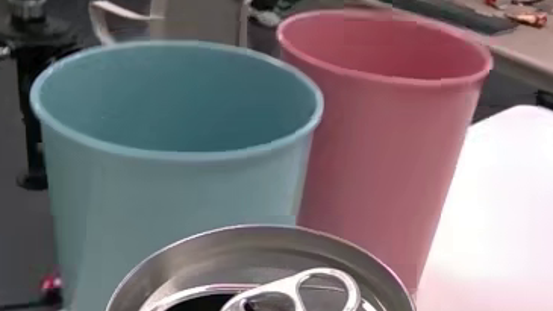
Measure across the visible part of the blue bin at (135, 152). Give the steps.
Physical size ≈ 14.1 cm
Edges: (53, 215), (304, 175)
Size in the image = √((304 - 53)² + (215 - 175)²) = 254 px
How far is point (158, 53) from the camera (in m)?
0.407
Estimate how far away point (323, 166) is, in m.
0.436
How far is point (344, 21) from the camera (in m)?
0.520
